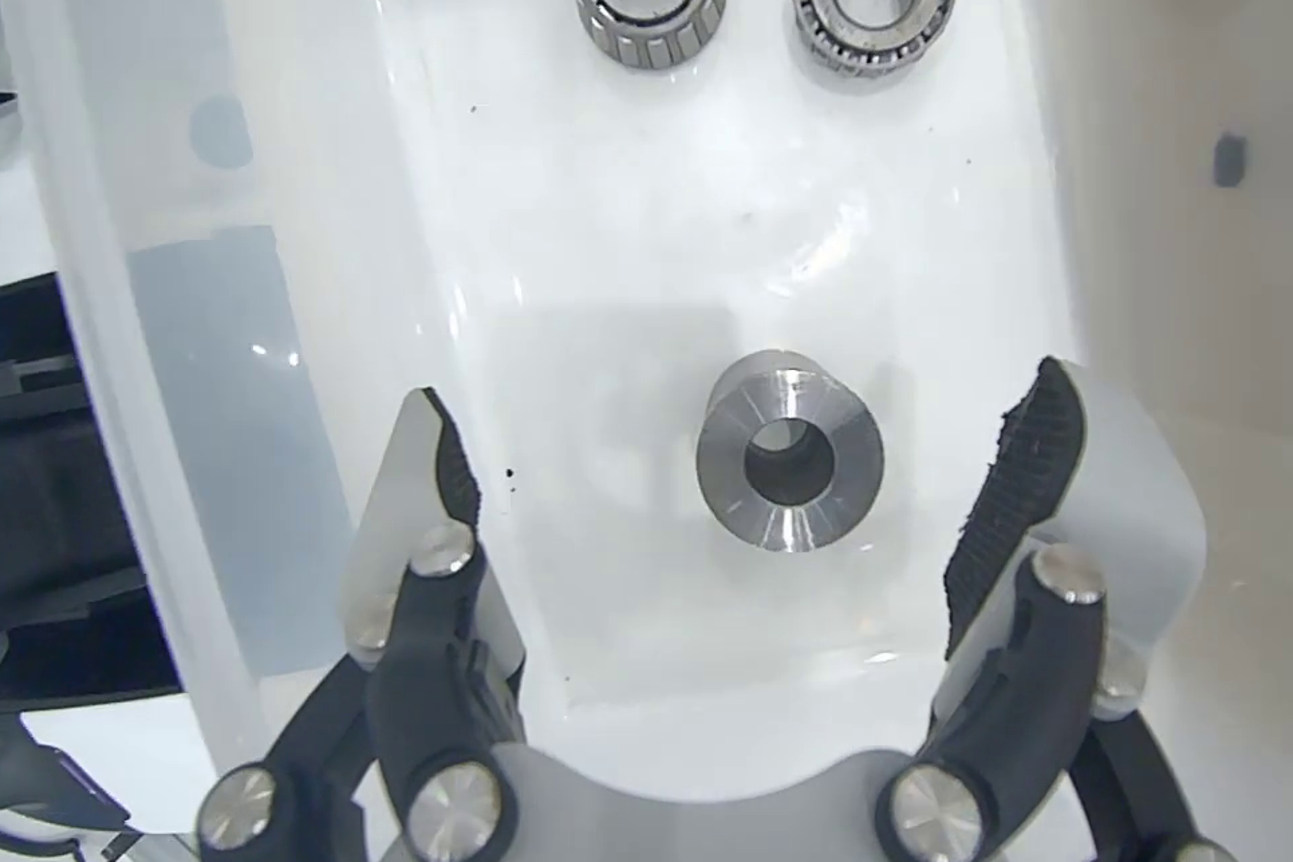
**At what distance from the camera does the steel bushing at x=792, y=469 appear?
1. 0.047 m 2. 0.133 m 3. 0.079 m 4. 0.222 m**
2

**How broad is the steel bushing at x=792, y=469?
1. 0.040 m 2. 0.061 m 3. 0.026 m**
1

